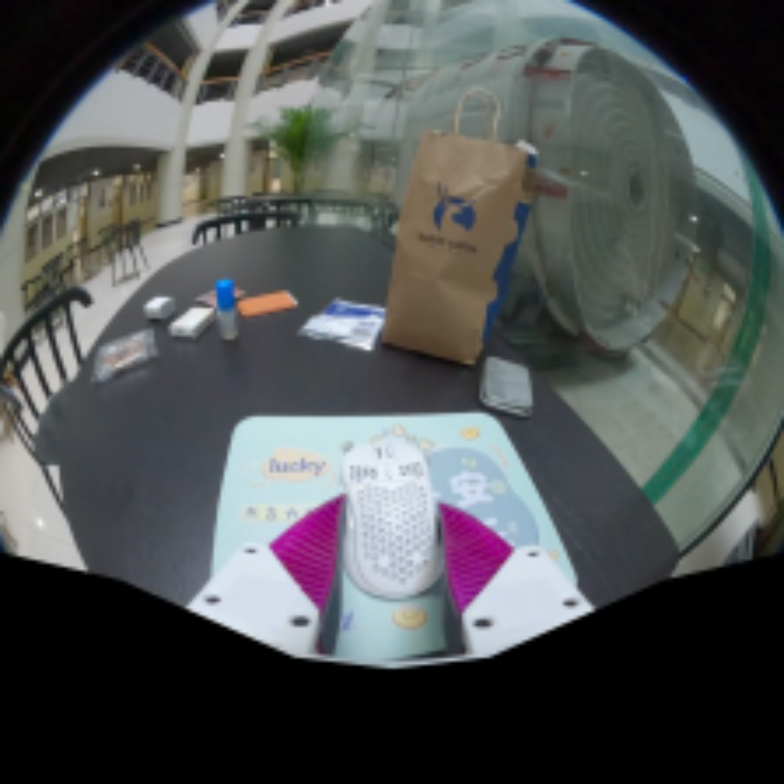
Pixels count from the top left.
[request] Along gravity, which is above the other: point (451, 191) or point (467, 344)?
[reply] Point (451, 191)
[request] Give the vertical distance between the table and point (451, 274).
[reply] About 119mm
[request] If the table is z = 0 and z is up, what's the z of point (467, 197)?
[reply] About 211mm
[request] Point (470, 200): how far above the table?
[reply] About 208mm
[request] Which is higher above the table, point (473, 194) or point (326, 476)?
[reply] Point (473, 194)
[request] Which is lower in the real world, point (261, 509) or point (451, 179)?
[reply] Point (261, 509)
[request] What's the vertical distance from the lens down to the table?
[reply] About 206mm
